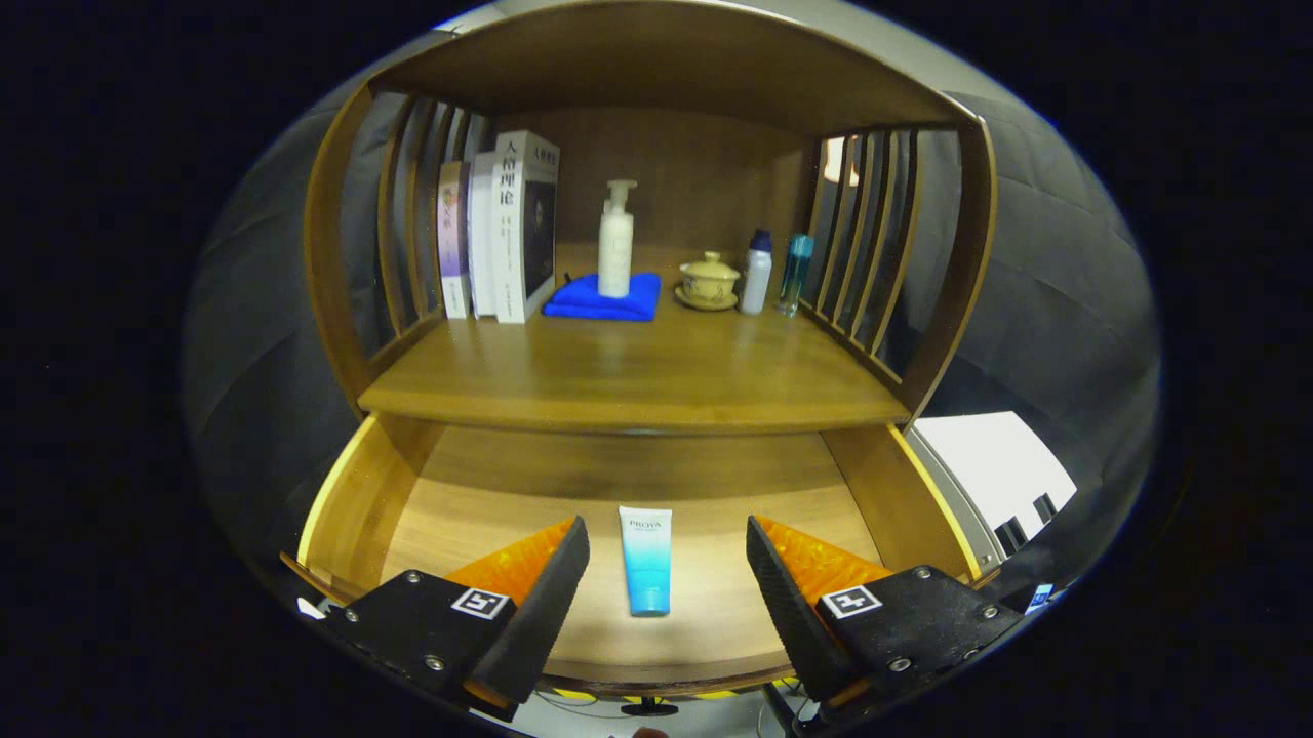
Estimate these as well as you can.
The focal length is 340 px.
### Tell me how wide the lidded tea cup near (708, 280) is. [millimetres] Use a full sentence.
The span of the lidded tea cup near (708, 280) from edge to edge is 72 millimetres.

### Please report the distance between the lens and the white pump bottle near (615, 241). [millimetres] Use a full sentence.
The range from the camera to the white pump bottle near (615, 241) is 387 millimetres.

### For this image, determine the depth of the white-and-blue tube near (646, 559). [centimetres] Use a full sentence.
The estimated depth of the white-and-blue tube near (646, 559) from the camera is 23.4 centimetres.

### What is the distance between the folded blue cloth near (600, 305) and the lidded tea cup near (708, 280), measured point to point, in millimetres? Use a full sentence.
The folded blue cloth near (600, 305) and the lidded tea cup near (708, 280) are 143 millimetres apart.

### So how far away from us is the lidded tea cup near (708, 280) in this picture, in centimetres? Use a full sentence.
The z-distance from the camera to the lidded tea cup near (708, 280) is 41.5 centimetres.

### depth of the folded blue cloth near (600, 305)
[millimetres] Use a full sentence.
The distance from the camera to the folded blue cloth near (600, 305) is 396 millimetres.

